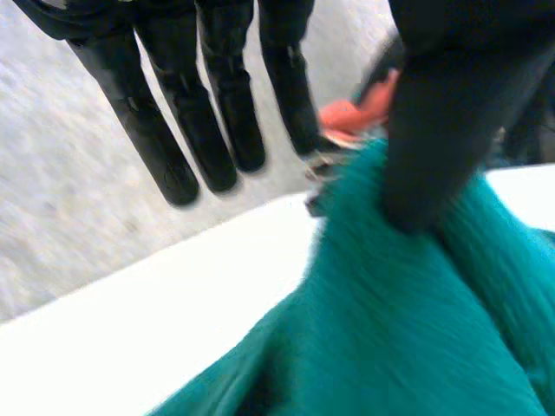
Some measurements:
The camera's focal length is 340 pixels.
Measured in 3D, the distance from the spot at (x=172, y=316) to the spot at (x=57, y=321) is 20.5 centimetres.
The distance from the spot at (x=216, y=246) to the spot at (x=147, y=233) is 15.6 centimetres.
Looking at the spot at (x=172, y=316) and the spot at (x=149, y=197), what sits nearer the lens is the spot at (x=172, y=316).
